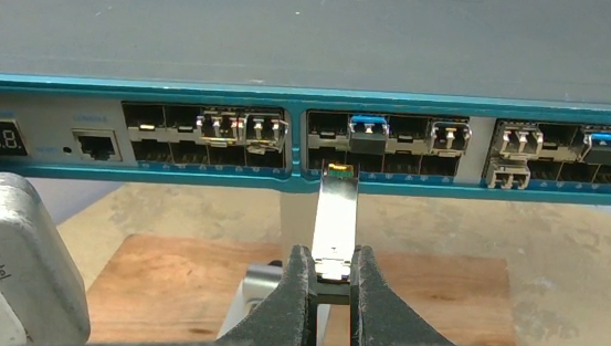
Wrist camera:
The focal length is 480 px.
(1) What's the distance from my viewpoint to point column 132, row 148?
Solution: Its depth is about 7.3 in.
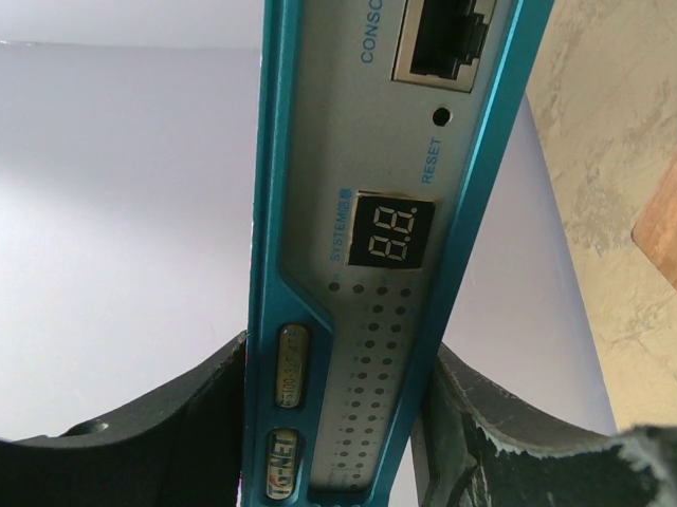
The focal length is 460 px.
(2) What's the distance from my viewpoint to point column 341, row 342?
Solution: Its depth is about 3.8 in.
